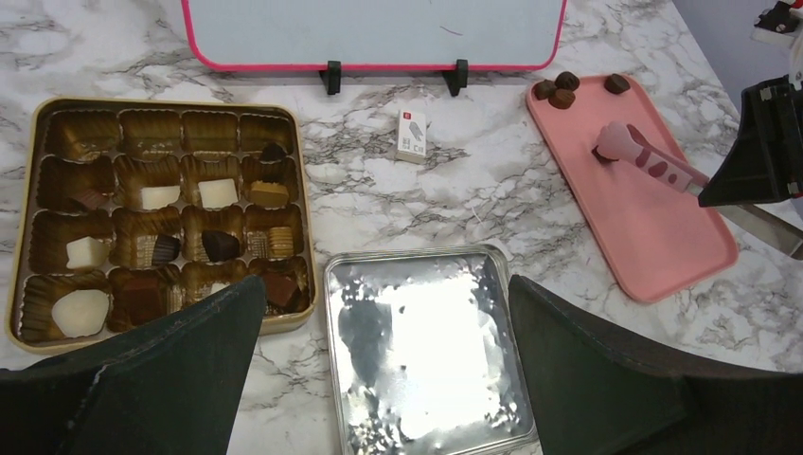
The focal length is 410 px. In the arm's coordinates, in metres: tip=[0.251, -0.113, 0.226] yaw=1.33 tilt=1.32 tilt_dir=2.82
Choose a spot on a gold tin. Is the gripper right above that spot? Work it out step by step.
Gold tin: at (86, 133)
Going straight down, the gripper lands at: (315, 362)
Error right in the picture: about -0.193 m
Error up in the picture: about 0.157 m
Picture right, in the arm's axes = (cos(yaw), sin(yaw)) = (cos(1.33), sin(1.33)) = (0.238, 0.971)
Picture up, in the arm's axes = (-sin(yaw), cos(yaw)) = (-0.971, 0.238)
Move = error right * picture right + error up * picture up = -0.193 * (0.238, 0.971) + 0.157 * (-0.971, 0.238) = (-0.198, -0.150) m
Goal = tip + move = (0.251, -0.113) + (-0.198, -0.150) = (0.053, -0.263) m
Distance to move = sqrt((-0.198)^2 + (-0.150)^2) = 0.248 m
Lined up (within 0.02 m)? 0.248 >= 0.02, so no
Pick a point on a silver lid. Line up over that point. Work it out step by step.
Silver lid: at (426, 352)
Going straight down, the gripper lands at: (315, 362)
Error right in the picture: about 0.096 m
Error up in the picture: about 0.012 m
Picture right, in the arm's axes = (cos(yaw), sin(yaw)) = (cos(1.33), sin(1.33)) = (0.238, 0.971)
Picture up, in the arm's axes = (-sin(yaw), cos(yaw)) = (-0.971, 0.238)
Move = error right * picture right + error up * picture up = 0.096 * (0.238, 0.971) + 0.012 * (-0.971, 0.238) = (0.011, 0.096) m
Goal = tip + move = (0.251, -0.113) + (0.011, 0.096) = (0.262, -0.017) m
Distance to move = sqrt(0.011^2 + 0.096^2) = 0.097 m
Lined up already (within 0.02 m)? 0.097 >= 0.02, so no
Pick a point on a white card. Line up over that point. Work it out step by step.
White card: at (412, 136)
Going straight down, the gripper lands at: (315, 362)
Error right in the picture: about 0.078 m
Error up in the picture: about 0.228 m
Picture right, in the arm's axes = (cos(yaw), sin(yaw)) = (cos(1.33), sin(1.33)) = (0.238, 0.971)
Picture up, in the arm's axes = (-sin(yaw), cos(yaw)) = (-0.971, 0.238)
Move = error right * picture right + error up * picture up = 0.078 * (0.238, 0.971) + 0.228 * (-0.971, 0.238) = (-0.203, 0.130) m
Goal = tip + move = (0.251, -0.113) + (-0.203, 0.130) = (0.048, 0.017) m
Distance to move = sqrt((-0.203)^2 + 0.130^2) = 0.241 m
Lined up already (within 0.02 m)? 0.241 >= 0.02, so no
